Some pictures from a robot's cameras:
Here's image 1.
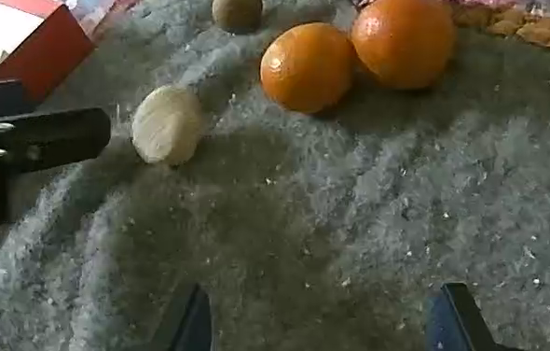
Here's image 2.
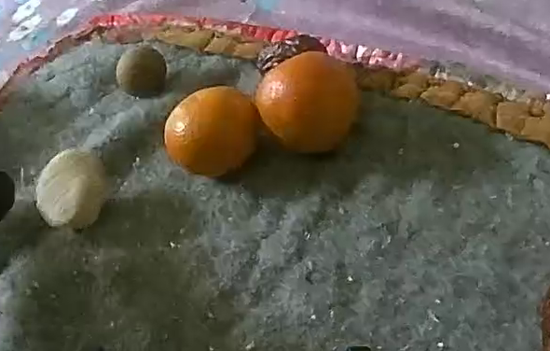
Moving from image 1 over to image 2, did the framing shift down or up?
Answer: up
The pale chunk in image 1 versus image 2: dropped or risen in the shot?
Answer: risen
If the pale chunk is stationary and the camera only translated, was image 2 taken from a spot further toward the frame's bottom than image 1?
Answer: no
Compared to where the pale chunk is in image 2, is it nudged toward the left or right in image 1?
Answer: right
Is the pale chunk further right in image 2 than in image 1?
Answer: no
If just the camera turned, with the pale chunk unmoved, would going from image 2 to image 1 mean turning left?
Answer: yes
